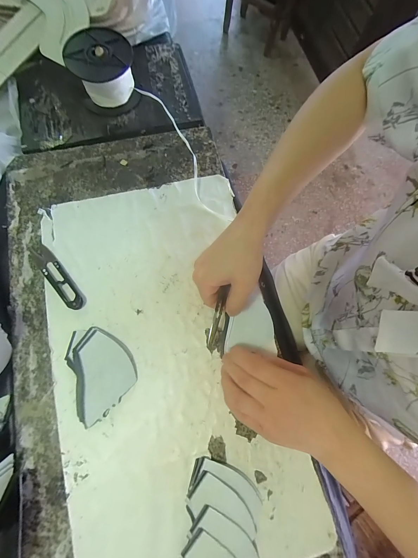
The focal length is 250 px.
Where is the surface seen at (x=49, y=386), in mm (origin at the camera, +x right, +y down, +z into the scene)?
(-178, 121, 282)

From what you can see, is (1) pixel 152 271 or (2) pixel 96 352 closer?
(2) pixel 96 352

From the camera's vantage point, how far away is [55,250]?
1.069 feet

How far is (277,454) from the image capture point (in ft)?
0.896

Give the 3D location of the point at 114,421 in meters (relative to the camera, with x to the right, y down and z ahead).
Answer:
(-0.103, 0.154, 0.274)

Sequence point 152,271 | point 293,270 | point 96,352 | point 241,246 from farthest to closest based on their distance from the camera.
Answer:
point 293,270 → point 152,271 → point 96,352 → point 241,246

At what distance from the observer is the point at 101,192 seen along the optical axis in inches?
13.97

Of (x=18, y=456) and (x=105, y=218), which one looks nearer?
(x=18, y=456)

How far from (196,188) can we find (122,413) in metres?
0.297

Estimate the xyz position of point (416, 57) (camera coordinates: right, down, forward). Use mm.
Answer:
(168, -179, 204)

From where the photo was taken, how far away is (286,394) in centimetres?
23.6

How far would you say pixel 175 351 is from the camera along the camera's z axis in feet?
0.977

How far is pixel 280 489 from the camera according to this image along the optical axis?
0.265 meters

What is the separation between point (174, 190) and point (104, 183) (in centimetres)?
10.1

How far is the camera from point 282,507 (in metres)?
0.260

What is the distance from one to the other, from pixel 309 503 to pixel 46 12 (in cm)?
75.5

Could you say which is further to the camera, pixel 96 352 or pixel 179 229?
pixel 179 229

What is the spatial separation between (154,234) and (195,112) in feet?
0.760

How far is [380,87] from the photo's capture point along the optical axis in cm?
23.6

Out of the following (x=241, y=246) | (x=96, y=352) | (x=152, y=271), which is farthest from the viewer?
(x=152, y=271)

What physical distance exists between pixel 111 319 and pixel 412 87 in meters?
0.372

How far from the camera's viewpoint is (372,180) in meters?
1.344

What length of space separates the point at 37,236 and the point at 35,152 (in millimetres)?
142
